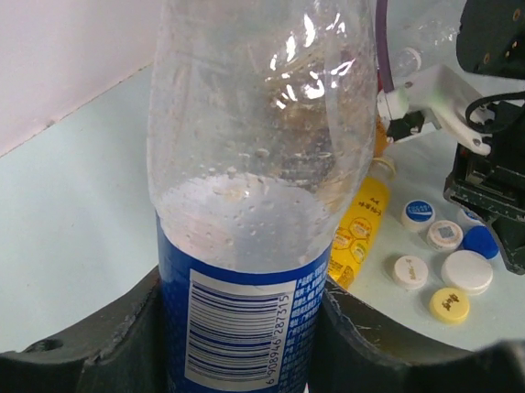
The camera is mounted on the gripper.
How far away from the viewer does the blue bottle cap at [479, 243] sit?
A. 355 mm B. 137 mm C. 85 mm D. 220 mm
A
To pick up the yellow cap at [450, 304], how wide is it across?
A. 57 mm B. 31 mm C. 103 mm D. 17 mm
B
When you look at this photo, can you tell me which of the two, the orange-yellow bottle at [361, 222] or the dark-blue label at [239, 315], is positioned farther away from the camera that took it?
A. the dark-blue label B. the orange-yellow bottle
B
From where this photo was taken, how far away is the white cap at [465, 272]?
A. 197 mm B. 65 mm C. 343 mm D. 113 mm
C
